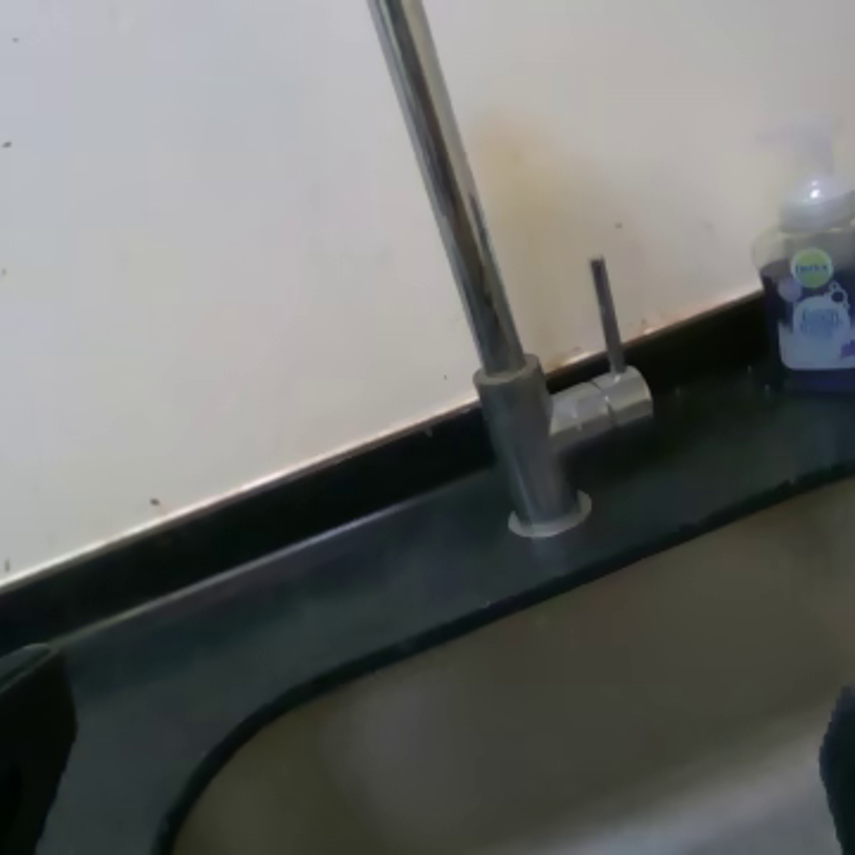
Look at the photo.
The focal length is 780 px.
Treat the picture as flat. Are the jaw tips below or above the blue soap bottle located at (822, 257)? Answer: Below
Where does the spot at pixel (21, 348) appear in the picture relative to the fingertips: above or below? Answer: Above
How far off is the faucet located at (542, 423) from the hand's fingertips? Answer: 10.7 in
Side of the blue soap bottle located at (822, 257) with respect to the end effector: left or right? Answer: Right
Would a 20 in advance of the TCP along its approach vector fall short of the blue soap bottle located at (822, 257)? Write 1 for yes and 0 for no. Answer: 0
